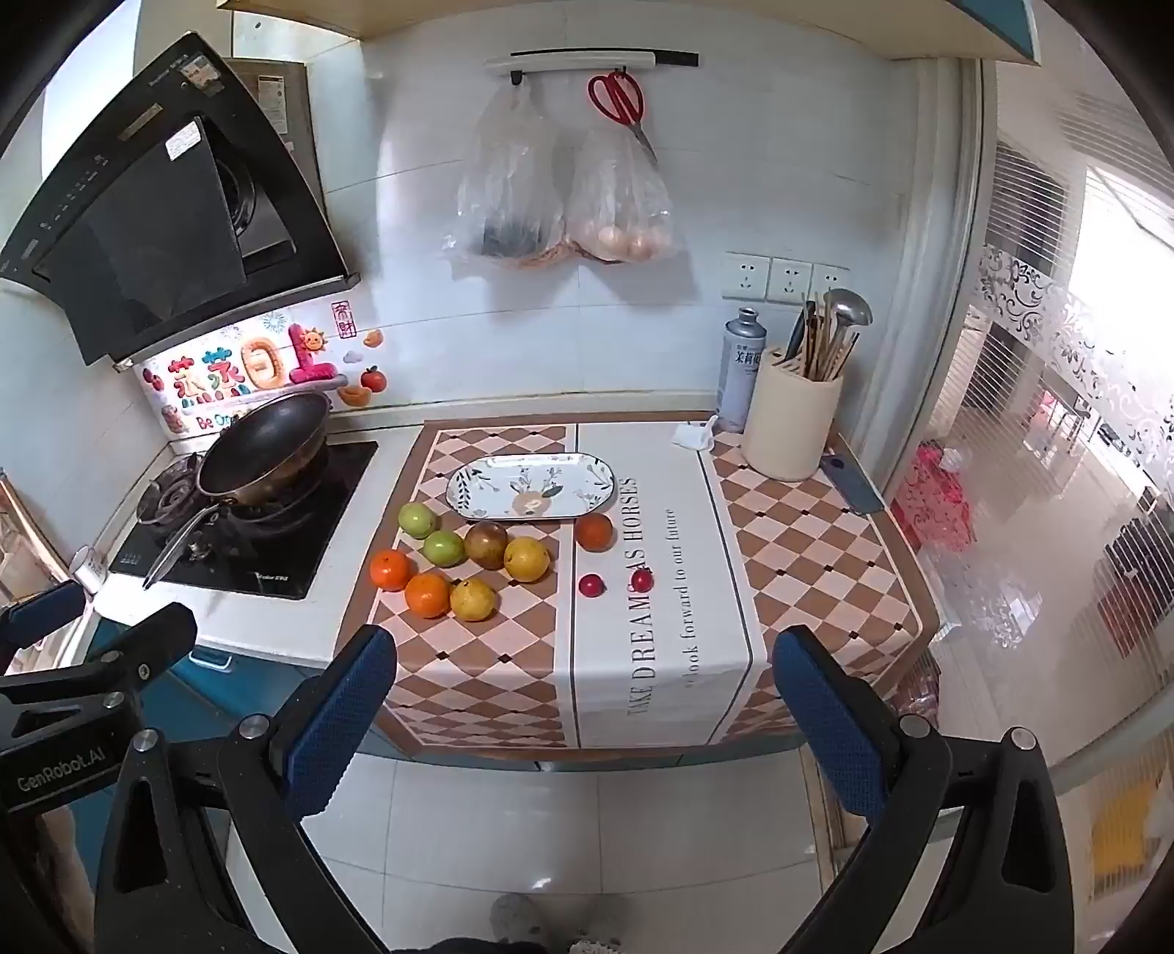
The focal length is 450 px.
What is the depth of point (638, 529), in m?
0.68
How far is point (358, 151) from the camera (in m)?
0.53
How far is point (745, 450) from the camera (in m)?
0.79
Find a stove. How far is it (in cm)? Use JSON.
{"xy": [266, 551], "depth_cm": 65.9}
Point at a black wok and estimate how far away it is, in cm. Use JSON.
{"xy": [258, 455], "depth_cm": 74.7}
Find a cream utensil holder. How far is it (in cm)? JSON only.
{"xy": [792, 412], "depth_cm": 66.0}
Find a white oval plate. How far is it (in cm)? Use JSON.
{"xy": [507, 485], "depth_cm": 75.4}
